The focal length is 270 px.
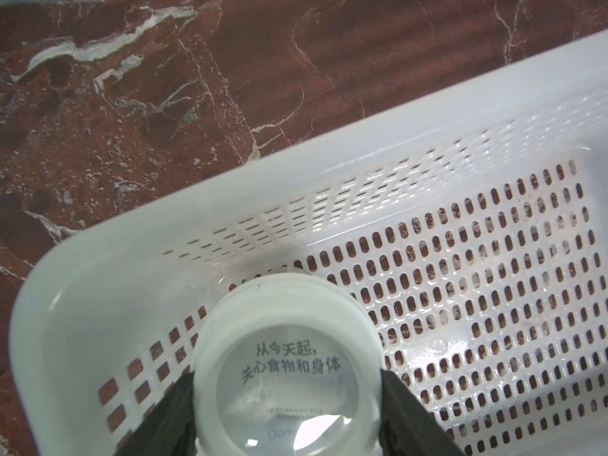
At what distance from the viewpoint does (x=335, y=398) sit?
0.295 feet

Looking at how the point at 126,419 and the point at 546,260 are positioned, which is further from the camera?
the point at 546,260

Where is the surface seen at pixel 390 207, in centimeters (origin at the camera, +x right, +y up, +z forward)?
(5.5, 1.2, 18.3)

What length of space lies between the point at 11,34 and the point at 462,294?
351 millimetres

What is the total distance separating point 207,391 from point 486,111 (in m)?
0.123

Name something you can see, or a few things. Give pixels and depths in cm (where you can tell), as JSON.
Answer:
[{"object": "small round white-lidded yogurt cup", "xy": [287, 386], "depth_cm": 8.9}, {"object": "pale white perforated plastic basket", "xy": [528, 126]}]

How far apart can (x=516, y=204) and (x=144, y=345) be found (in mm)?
241

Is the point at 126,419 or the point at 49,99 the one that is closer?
the point at 126,419

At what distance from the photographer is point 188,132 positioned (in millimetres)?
183

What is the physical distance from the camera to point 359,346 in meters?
0.089

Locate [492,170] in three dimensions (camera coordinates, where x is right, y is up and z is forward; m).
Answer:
(0.124, 0.036, 0.189)

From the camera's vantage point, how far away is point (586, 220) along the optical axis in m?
0.205

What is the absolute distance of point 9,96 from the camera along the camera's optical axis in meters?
0.172

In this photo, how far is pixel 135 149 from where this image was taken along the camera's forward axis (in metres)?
0.180

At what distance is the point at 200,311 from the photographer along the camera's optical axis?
0.543 feet

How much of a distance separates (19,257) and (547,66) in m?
0.297

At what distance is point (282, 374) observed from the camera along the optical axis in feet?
0.291
